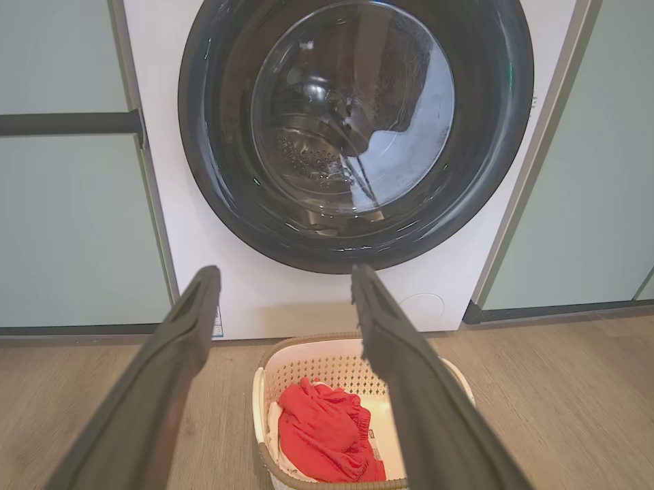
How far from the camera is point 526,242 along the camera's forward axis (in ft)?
2.241

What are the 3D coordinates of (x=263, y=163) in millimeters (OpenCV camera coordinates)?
(-99, -128, 519)

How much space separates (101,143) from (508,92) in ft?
1.904

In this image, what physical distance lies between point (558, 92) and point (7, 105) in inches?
31.63

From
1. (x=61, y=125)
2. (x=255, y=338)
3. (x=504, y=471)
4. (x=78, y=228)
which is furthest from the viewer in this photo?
(x=255, y=338)

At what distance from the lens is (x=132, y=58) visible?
40.6 centimetres

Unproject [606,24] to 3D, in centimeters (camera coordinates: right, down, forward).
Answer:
(39.5, -31.2, 47.6)

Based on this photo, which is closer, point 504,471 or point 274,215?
point 504,471

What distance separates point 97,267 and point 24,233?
129mm

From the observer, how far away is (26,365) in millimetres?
659

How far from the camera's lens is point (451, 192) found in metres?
0.547

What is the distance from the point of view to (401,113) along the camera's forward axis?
1.677ft

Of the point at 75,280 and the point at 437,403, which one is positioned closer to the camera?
the point at 437,403

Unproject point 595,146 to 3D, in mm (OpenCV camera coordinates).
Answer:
(451, -166, 587)

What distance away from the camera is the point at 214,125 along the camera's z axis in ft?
1.487

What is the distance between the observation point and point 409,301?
2.368 ft

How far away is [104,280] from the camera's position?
0.592 meters

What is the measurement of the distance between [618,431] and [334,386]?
52.9 cm

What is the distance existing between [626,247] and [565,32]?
505 mm

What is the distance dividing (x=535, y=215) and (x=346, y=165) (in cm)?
37.3

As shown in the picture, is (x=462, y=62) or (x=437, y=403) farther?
(x=462, y=62)

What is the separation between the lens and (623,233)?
716mm

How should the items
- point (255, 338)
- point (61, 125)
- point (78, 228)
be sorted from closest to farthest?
1. point (61, 125)
2. point (78, 228)
3. point (255, 338)
